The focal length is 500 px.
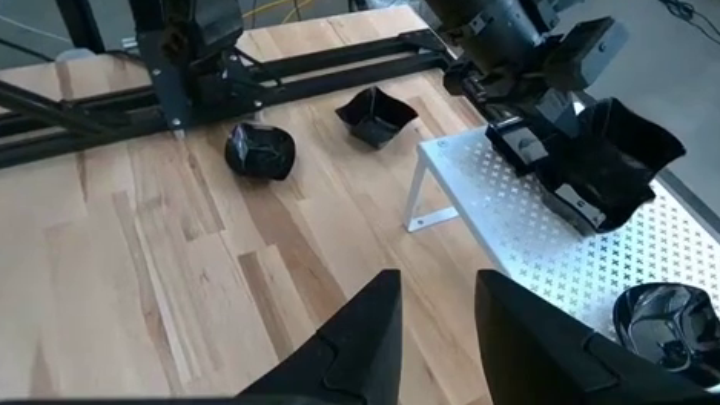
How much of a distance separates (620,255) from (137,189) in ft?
1.763

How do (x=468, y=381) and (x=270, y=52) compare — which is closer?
(x=468, y=381)

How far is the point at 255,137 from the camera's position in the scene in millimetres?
623

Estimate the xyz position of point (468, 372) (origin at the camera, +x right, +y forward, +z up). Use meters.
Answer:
(0.111, 0.499, -0.172)

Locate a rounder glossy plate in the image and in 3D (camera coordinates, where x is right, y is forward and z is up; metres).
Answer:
(674, 330), at (0.242, 0.364, -0.099)

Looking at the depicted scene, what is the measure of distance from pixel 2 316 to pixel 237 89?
1.213 feet

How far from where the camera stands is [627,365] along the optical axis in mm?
62

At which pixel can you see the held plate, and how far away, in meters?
(607, 157), 0.436 meters

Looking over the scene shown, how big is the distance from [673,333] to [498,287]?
13.96 inches

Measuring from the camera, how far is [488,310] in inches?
3.62

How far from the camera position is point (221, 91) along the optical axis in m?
0.681

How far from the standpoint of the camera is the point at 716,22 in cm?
281.6

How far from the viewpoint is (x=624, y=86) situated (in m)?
2.357

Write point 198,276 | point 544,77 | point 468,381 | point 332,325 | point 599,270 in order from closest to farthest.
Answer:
point 332,325 < point 544,77 < point 599,270 < point 468,381 < point 198,276

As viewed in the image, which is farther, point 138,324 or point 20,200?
point 20,200

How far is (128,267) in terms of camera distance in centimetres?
55.2

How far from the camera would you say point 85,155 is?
2.116ft

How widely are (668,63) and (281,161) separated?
2649mm

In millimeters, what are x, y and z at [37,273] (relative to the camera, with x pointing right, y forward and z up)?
(-332, 540, -74)
